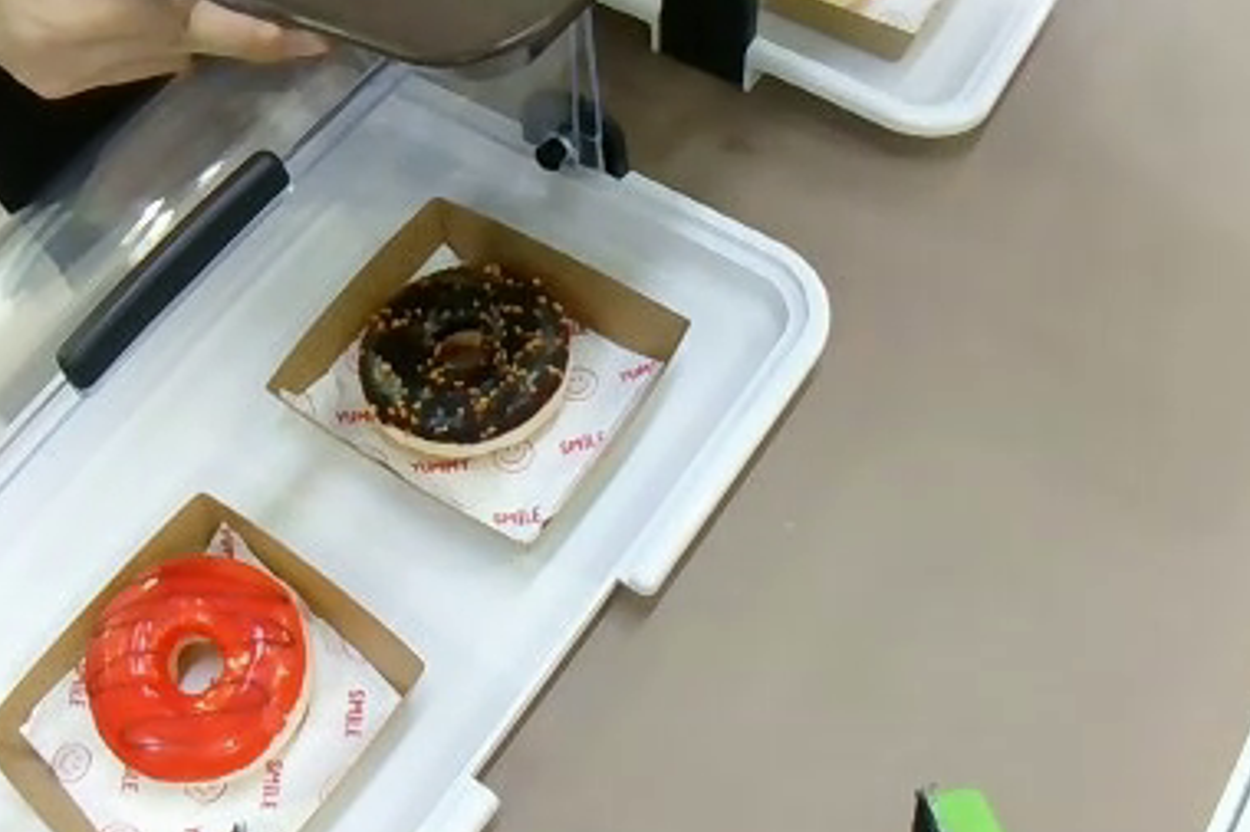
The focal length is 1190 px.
Q: If the chocolate donut seen at column 462, row 360 were pushed directly away from the red-iced donut seen at column 182, row 738, would it move to the right or left in the image?
A: right
Q: Facing the camera, which way do I nudge the chocolate donut seen at column 462, row 360 so it gets nearer the red-iced donut seen at column 182, row 738, my left or right?
A: right
